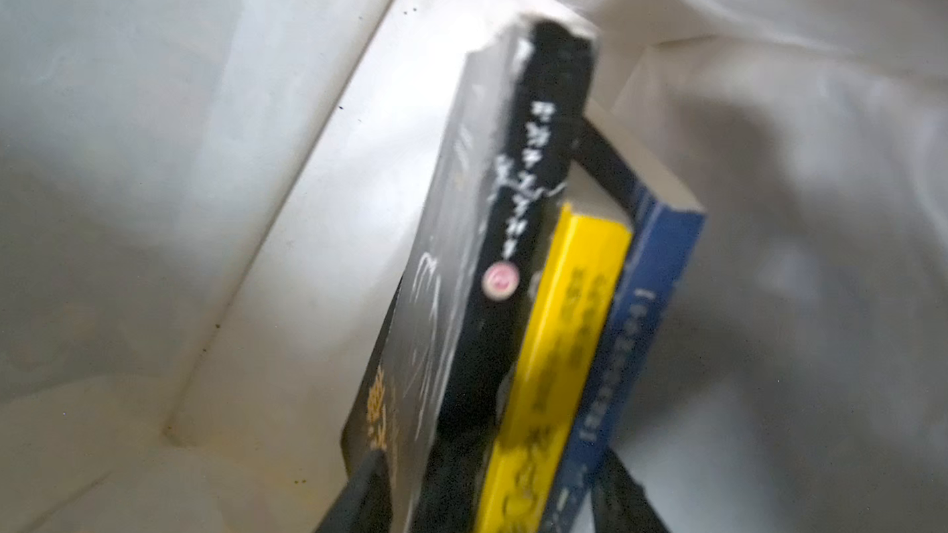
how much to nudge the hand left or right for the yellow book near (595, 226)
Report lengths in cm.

1.9 centimetres to the right

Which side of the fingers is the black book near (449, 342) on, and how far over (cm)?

0.5 centimetres to the left

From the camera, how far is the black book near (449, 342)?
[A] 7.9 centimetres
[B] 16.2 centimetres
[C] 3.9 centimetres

[A] 7.9 centimetres

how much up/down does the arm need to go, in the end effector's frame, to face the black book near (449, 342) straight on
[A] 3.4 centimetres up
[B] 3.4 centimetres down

[A] 3.4 centimetres up

